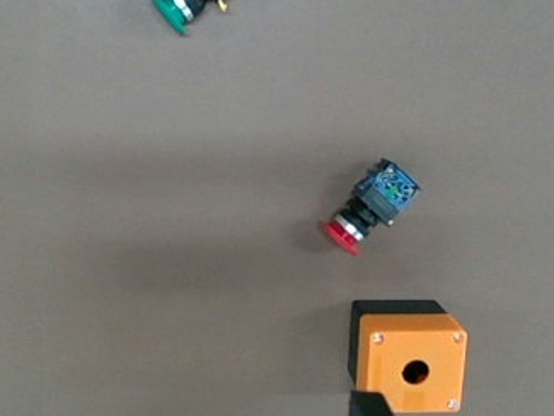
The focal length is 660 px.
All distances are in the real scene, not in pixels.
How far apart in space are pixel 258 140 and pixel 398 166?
0.120 m

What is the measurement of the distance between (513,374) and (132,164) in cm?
39.1

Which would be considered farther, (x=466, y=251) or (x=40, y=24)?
(x=466, y=251)

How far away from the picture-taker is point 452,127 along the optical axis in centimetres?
56.2

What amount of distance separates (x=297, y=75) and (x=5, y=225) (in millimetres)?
274

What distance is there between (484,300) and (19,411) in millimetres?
426

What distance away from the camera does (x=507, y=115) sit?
565mm

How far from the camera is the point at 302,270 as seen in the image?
58.0 cm

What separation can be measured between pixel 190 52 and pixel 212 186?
113 millimetres

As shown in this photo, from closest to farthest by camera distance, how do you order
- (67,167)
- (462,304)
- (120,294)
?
1. (67,167)
2. (120,294)
3. (462,304)

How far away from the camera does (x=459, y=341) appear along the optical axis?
0.548m

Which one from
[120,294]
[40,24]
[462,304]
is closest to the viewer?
[40,24]

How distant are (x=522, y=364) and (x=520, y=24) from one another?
0.985 ft

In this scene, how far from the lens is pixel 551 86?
0.564m

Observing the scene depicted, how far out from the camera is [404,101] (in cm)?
55.2

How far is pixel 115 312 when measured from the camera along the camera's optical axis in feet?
1.871

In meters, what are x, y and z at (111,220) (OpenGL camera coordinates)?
(-0.140, -0.011, -0.548)

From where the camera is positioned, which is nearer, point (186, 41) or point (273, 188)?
point (186, 41)

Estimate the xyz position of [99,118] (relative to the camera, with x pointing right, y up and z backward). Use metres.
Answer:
(-0.145, 0.073, -0.524)

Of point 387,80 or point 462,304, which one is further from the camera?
point 462,304

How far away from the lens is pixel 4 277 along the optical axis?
550 mm

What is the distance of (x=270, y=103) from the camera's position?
21.20 inches

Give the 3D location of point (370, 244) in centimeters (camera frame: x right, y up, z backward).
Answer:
(7.9, -3.0, -58.2)
